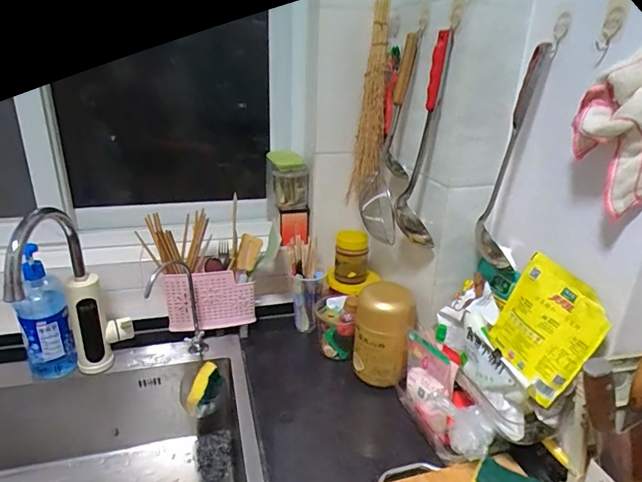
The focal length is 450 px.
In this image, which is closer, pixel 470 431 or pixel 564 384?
pixel 564 384

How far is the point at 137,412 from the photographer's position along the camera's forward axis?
0.918 metres

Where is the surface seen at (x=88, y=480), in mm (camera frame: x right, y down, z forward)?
(-448, 462, 873)

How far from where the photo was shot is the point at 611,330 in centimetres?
59.3

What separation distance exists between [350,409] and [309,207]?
43.5 cm

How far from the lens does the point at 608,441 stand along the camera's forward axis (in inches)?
21.41

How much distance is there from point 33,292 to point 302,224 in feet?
1.755

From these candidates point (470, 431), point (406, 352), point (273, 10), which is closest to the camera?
point (470, 431)

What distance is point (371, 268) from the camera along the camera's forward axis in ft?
3.209

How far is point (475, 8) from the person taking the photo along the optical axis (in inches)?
27.24

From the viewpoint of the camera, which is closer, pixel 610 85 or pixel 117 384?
pixel 610 85

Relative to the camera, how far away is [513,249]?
2.574 feet

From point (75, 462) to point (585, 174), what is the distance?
1.040 metres

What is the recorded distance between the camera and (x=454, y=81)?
2.412 feet

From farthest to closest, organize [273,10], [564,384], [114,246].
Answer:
[273,10]
[114,246]
[564,384]

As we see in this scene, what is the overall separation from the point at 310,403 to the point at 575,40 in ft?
2.464

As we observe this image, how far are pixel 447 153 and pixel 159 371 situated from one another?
0.681 metres

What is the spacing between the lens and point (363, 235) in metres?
0.976

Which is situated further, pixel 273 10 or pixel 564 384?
pixel 273 10

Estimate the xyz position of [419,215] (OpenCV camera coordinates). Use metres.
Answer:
(0.187, -0.049, 0.858)

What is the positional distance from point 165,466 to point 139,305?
0.324 m

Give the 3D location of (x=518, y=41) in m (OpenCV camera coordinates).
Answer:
(0.310, -0.312, 0.710)

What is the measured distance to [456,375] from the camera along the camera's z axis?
75.4 centimetres
